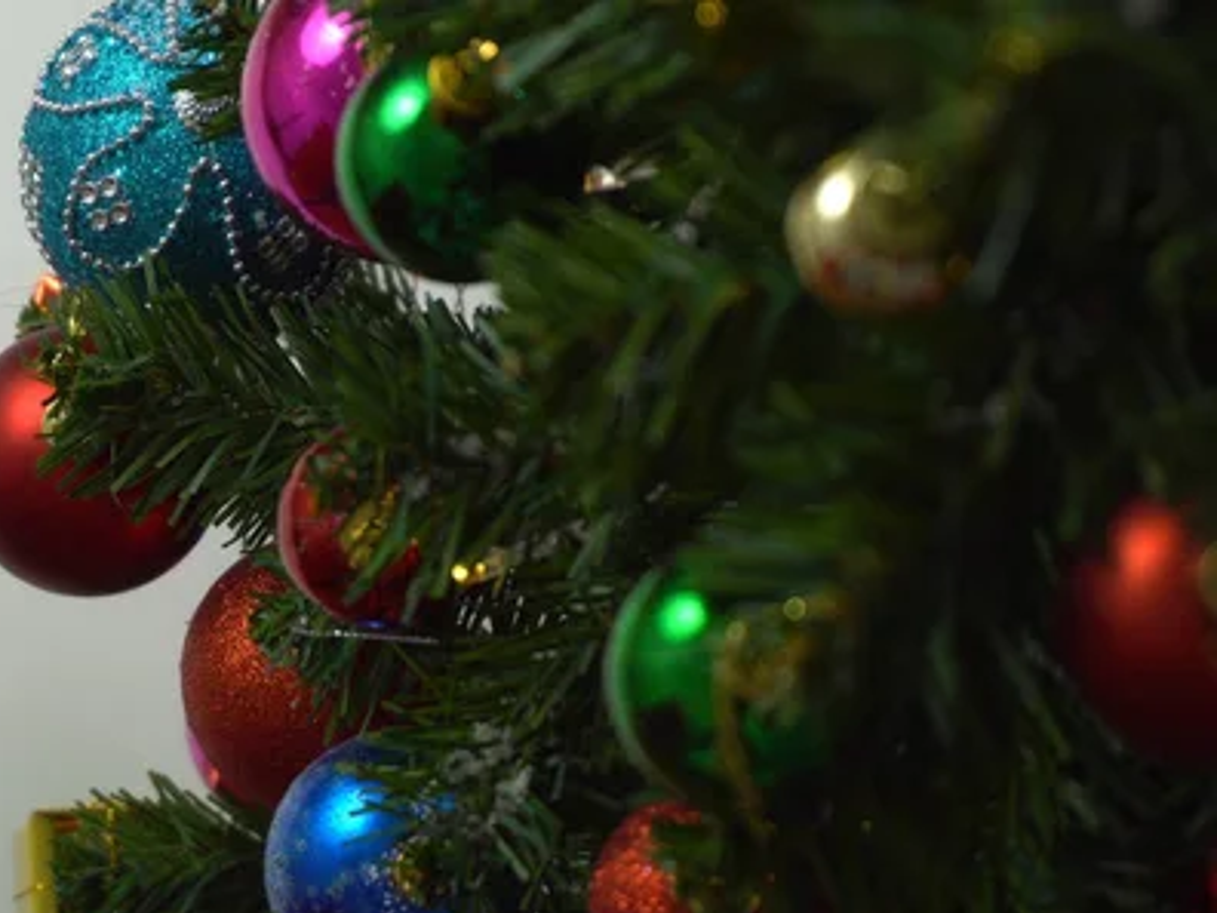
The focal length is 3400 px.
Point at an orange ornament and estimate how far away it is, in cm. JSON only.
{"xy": [247, 696], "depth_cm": 86.1}
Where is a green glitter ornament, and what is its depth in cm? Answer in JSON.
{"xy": [437, 164], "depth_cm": 69.1}
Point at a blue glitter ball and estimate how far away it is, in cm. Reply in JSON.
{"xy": [361, 893], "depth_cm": 77.3}
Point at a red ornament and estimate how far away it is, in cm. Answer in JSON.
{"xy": [44, 502], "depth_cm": 88.0}
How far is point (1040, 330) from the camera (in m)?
0.588
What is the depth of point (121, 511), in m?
0.882
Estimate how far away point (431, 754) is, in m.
0.753
